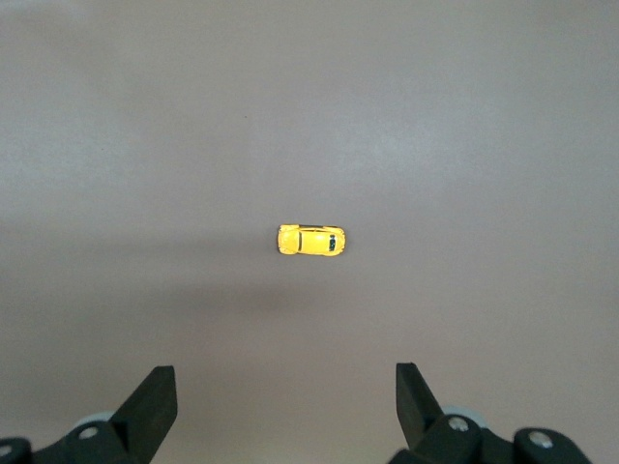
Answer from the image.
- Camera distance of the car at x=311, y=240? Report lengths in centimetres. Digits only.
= 56.7
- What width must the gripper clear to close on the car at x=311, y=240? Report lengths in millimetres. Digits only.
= 43
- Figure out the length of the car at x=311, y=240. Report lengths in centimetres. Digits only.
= 10.6
